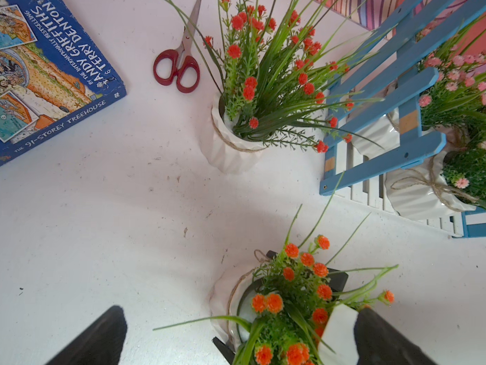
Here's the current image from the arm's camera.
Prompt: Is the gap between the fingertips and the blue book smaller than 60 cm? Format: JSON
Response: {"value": true}

